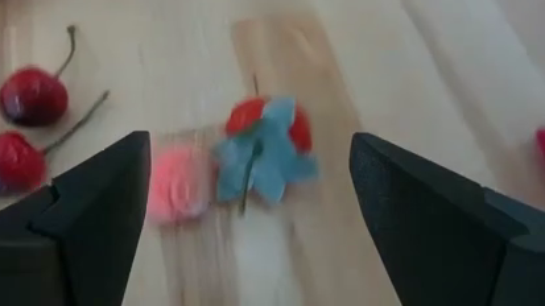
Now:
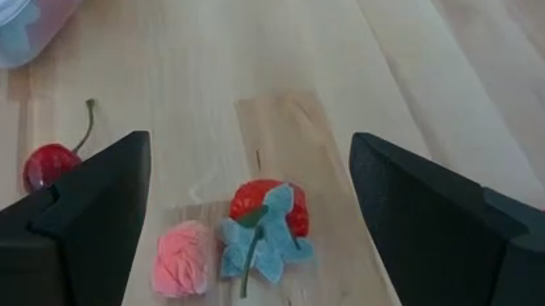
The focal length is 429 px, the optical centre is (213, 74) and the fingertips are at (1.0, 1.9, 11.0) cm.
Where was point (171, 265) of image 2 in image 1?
[163, 187]
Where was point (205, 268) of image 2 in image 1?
[199, 189]
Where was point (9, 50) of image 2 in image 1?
out of view
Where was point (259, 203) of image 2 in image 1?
[257, 117]
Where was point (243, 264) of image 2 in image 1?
[240, 183]
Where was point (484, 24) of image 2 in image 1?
out of view
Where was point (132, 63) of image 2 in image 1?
out of view
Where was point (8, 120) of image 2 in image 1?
out of view
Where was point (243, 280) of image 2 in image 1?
[241, 200]
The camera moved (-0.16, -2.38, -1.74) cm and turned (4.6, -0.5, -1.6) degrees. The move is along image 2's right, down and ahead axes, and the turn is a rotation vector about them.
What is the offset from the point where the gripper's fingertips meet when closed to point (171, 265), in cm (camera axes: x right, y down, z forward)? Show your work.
Same point in image 1: (163, 187)
Lens distortion: small
With the camera's turn undone = (163, 187) rotated by (-4.6, 0.5, 1.6) degrees = (162, 223)
Parallax in y = 223 − 265 = -42 px
Pixels from centre = 223 − 74 = 149 px
Depth = (focal length × move down − pixels from centre × move ahead) / parallax = (429 × (-2.38) − 149 × (-1.74)) / (-42) = (-1021.02 − (-259.26)) / (-42) = -761.76 / (-42) = 18.1 cm
Right of the camera = (x − centre x) × depth / focal length = (171 − 213) × 18.1 / 429 = -1.8 cm
Down from the camera = (y − centre y) × depth / focal length = (265 − 74) × 18.1 / 429 = 8.1 cm
From the fingertips = (right, down, depth) − fingertips = (-1.8, 8.1, 18.1) − (1.0, 1.9, 11.0) = (-2.8, 6.2, 7.1) cm
Between the fingers? no
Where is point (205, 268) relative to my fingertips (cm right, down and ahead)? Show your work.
Same point in image 1: (199, 189)
Lens distortion: small
With the camera's turn undone = (199, 189) rotated by (-4.6, 0.5, 1.6) degrees = (199, 226)
Parallax in y = 226 − 268 = -42 px
Pixels from centre = 226 − 74 = 152 px
Depth = (focal length × move down − pixels from centre × move ahead) / parallax = (429 × (-2.38) − 152 × (-1.74)) / (-42) = (-1021.02 − (-264.48)) / (-42) = -756.54 / (-42) = 18.0 cm
Right of the camera = (x − centre x) × depth / focal length = (205 − 213) × 18.0 / 429 = -0.3 cm
Down from the camera = (y − centre y) × depth / focal length = (268 − 74) × 18.0 / 429 = 8.1 cm
From the fingertips = (right, down, depth) − fingertips = (-0.3, 8.1, 18.0) − (1.0, 1.9, 11.0) = (-1.3, 6.2, 7.0) cm
Between the fingers? no
